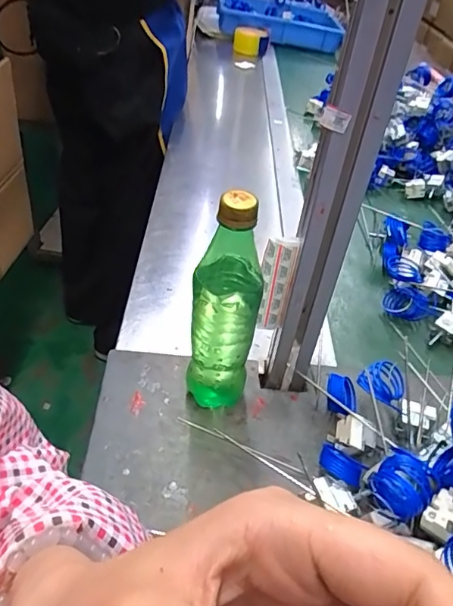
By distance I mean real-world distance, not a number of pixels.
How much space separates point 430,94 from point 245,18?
70.0 centimetres

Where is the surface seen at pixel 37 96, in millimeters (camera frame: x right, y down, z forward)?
(-450, -490, 1183)

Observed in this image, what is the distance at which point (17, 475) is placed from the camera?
0.292 meters

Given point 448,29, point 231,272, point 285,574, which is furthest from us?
point 448,29

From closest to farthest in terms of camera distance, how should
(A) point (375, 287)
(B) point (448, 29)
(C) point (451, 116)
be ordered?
(A) point (375, 287) < (C) point (451, 116) < (B) point (448, 29)

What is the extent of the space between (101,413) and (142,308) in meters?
0.168

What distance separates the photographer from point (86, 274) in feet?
4.641

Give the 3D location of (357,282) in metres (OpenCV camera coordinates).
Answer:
(0.201, -0.032, 0.762)

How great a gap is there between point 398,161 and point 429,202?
11.6 centimetres

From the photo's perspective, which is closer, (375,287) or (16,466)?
(16,466)

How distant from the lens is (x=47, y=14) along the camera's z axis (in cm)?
95.1

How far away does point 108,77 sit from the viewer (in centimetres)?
96.3

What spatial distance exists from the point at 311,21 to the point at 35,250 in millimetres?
1162

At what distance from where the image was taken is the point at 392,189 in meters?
0.954

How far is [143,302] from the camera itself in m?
0.645

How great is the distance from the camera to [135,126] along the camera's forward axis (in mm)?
1014

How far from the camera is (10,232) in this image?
1.026 meters

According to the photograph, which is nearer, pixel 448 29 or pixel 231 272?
pixel 231 272

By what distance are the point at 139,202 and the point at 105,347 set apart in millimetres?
552

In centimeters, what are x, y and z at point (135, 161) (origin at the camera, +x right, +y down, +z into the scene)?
(-19.1, -29.9, 104.6)

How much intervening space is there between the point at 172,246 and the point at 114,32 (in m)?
0.463

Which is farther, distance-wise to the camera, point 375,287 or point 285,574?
point 375,287

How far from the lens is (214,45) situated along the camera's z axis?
59.26 inches
